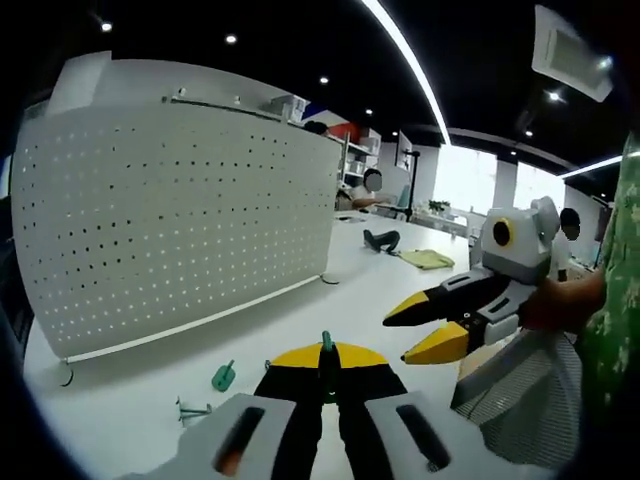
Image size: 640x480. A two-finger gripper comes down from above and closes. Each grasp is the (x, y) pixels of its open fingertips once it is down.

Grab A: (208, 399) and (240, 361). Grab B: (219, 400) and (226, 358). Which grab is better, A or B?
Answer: A

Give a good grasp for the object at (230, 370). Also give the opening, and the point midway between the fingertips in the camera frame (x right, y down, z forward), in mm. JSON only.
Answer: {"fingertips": [[201, 391], [242, 364]], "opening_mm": 80, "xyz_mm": [-143, 184, 225]}

